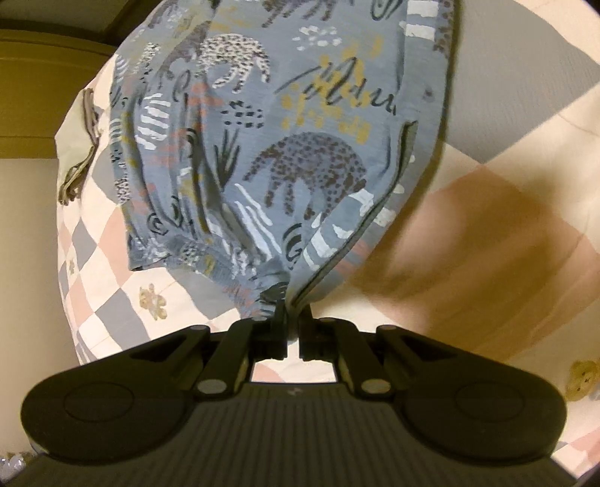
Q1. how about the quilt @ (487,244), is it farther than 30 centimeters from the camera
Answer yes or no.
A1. no

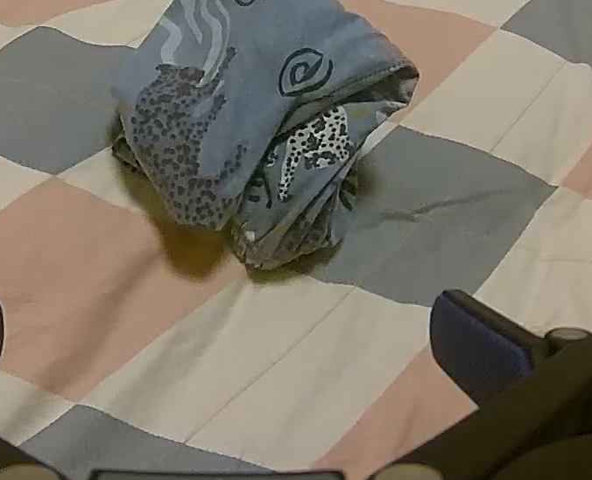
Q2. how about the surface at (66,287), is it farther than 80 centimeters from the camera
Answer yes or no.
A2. no

